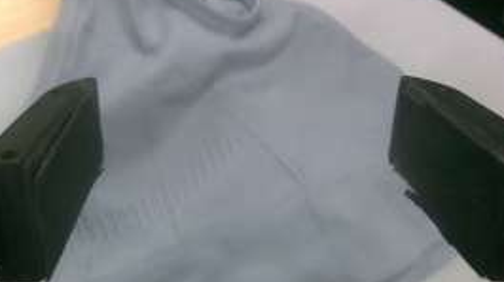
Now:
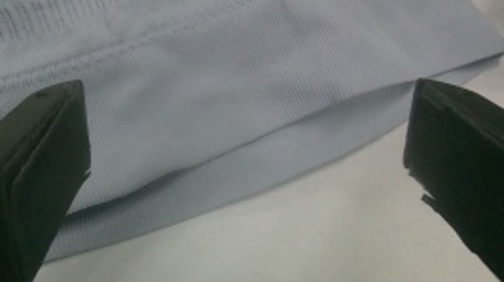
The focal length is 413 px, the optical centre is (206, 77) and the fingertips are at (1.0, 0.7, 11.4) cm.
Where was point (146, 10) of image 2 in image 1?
[204, 213]
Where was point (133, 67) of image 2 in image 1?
[194, 264]
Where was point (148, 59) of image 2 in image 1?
[206, 257]
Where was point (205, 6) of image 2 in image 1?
[249, 209]
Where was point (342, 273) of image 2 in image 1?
out of view
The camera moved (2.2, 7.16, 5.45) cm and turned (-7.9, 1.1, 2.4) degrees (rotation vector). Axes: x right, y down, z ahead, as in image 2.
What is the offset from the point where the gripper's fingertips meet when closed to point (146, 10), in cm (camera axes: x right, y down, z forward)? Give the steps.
Match in image 1: (204, 213)
Lens distortion: small
Without the rotation = (204, 213) rotated by (7.9, -1.1, -2.4) degrees = (201, 152)
Parallax in y = 152 - 10 = 142 px
Pixels from centre = 152 - 77 = 75 px
Depth = (focal length * move down - pixels from centre * move ahead) / parallax = (413 * 7.16 - 75 * 5.45) / 142 = (2957.08 - 408.75) / 142 = 2548.33 / 142 = 17.9 cm
Right of the camera = (x - centre x) * depth / focal length = (146 - 206) * 17.9 / 413 = -2.6 cm
Down from the camera = (y - centre y) * depth / focal length = (10 - 77) * 17.9 / 413 = -2.9 cm
Offset = (right, down, depth) - fingertips = (-2.6, -2.9, 17.9) - (1.0, 0.7, 11.4) = (-3.6, -3.6, 6.5) cm
Would the fingertips close on that exact spot? no
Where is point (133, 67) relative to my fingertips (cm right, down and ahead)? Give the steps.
Match in image 1: (194, 264)
Lens distortion: small
Without the rotation = (194, 264) rotated by (7.9, -1.1, -2.4) degrees = (193, 200)
Parallax in y = 200 - 67 = 133 px
Pixels from centre = 200 - 77 = 123 px
Depth = (focal length * move down - pixels from centre * move ahead) / parallax = (413 * 7.16 - 123 * 5.45) / 133 = (2957.08 - 670.35) / 133 = 2286.73 / 133 = 17.2 cm
Right of the camera = (x - centre x) * depth / focal length = (133 - 206) * 17.2 / 413 = -3.0 cm
Down from the camera = (y - centre y) * depth / focal length = (67 - 77) * 17.2 / 413 = -0.4 cm
Offset = (right, down, depth) - fingertips = (-3.0, -0.4, 17.2) - (1.0, 0.7, 11.4) = (-4.0, -1.1, 5.8) cm
Would the fingertips close on that exact spot? no
